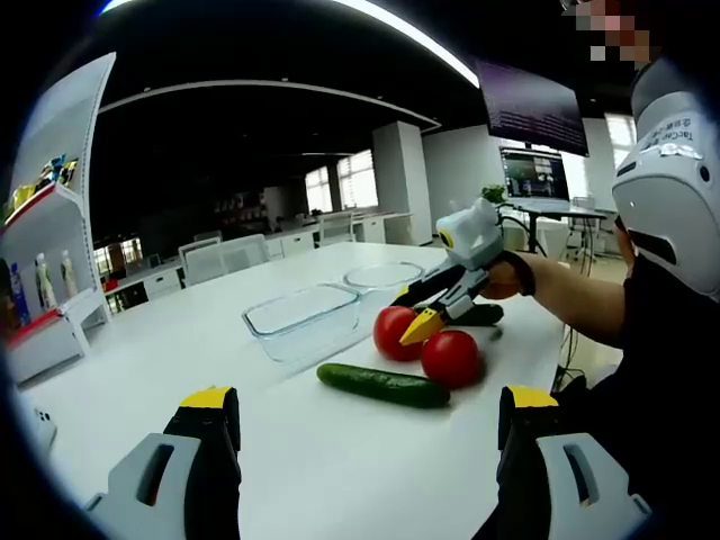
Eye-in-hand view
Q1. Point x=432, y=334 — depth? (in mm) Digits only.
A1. 273

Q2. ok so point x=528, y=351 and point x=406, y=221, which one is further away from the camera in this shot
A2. point x=406, y=221

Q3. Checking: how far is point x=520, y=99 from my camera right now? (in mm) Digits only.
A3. 561

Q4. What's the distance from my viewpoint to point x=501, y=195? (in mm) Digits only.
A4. 2386

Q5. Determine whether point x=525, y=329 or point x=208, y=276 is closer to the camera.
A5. point x=525, y=329

